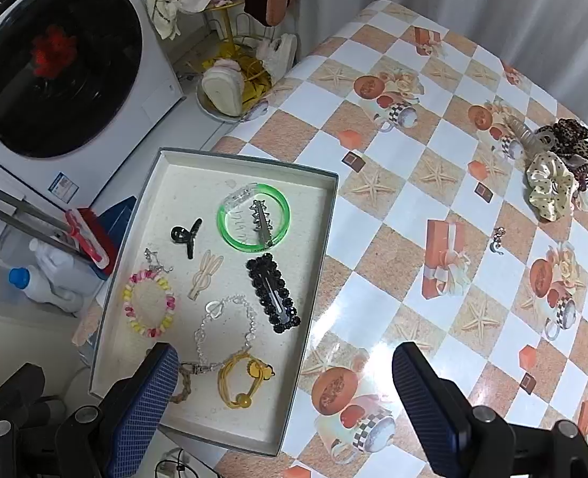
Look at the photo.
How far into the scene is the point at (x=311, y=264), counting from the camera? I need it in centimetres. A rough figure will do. about 35 centimetres
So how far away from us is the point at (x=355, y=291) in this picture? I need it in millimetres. about 341 millimetres
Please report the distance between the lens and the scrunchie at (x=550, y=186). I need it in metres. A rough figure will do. about 0.34 metres
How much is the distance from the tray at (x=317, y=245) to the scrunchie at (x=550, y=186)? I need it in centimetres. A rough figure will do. about 33 centimetres
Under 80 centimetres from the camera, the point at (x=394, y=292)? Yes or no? yes
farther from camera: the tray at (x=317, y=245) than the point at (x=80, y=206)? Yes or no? no
